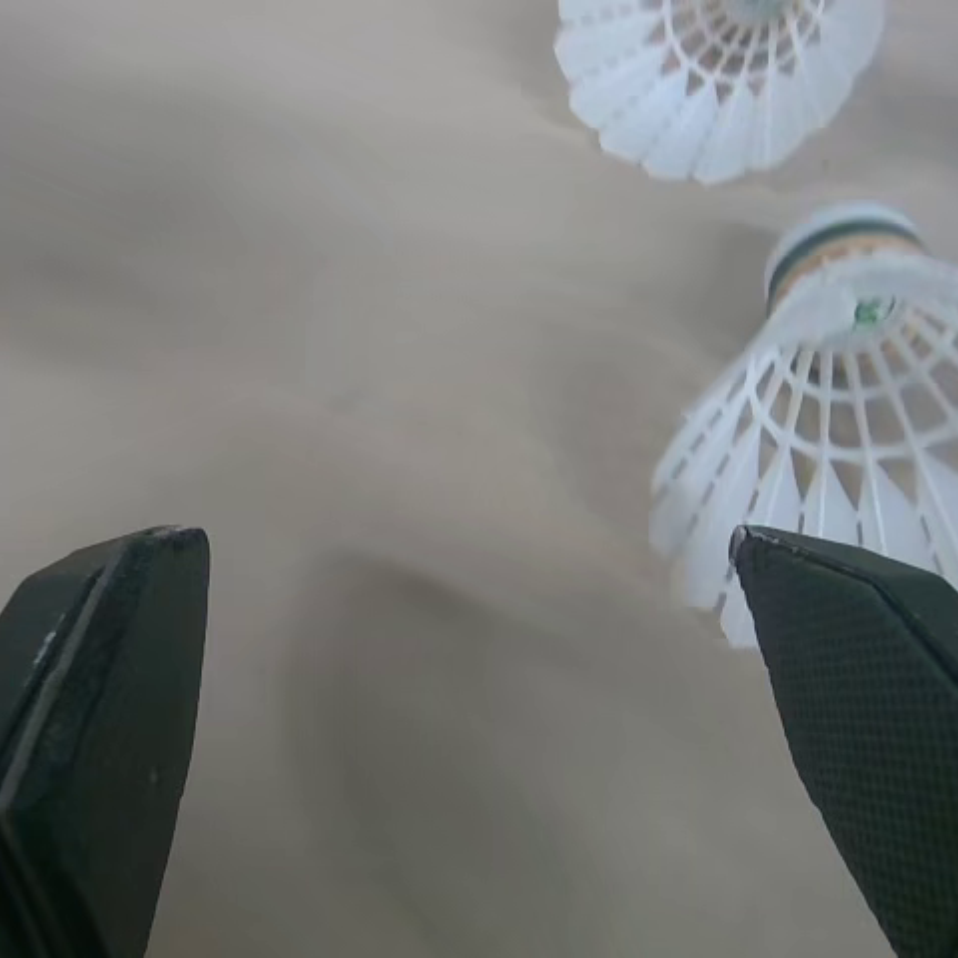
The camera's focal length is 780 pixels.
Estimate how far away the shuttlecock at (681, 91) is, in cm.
18.2
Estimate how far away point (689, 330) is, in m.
0.14
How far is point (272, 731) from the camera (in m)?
0.10
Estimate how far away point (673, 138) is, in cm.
17.7
